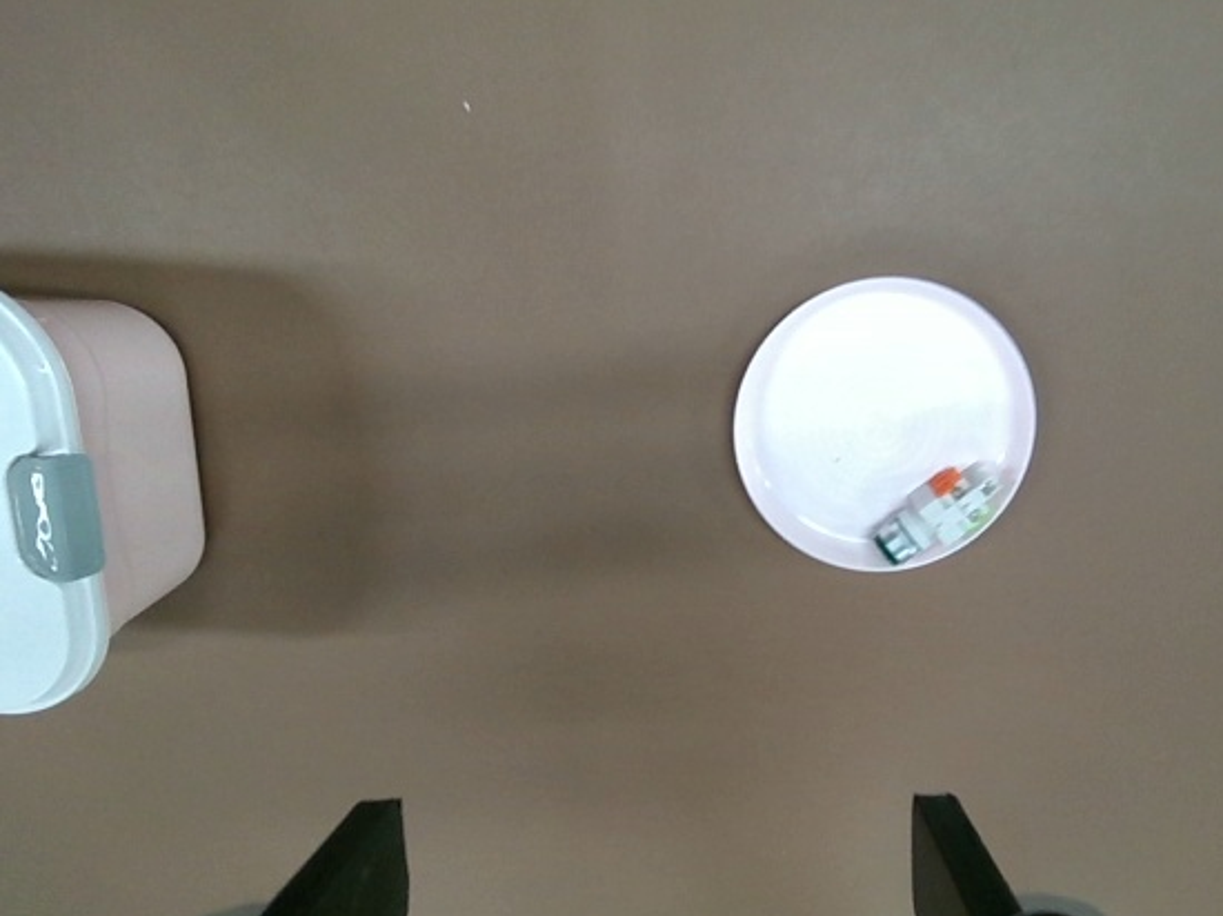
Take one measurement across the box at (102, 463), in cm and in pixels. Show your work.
Actual size ~ 21.3 cm
Opposite edges: (102, 303), (102, 665)
Apparent size = 665 - 303 = 362 px
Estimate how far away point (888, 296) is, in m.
0.52
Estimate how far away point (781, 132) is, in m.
0.50
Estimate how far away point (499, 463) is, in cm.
56.9
